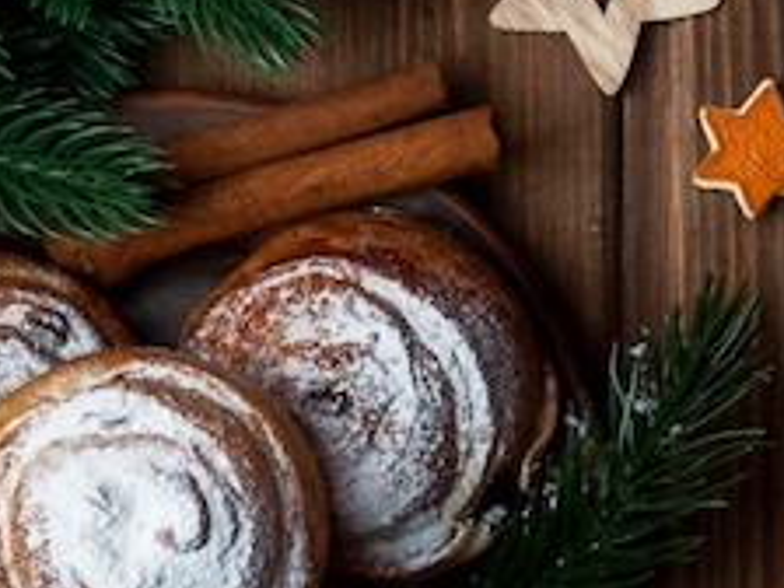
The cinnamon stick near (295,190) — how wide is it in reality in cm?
1.2 cm.
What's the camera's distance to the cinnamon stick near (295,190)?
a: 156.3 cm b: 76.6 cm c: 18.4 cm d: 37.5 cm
b
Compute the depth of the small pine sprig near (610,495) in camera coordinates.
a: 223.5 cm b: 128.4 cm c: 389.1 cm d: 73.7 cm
d
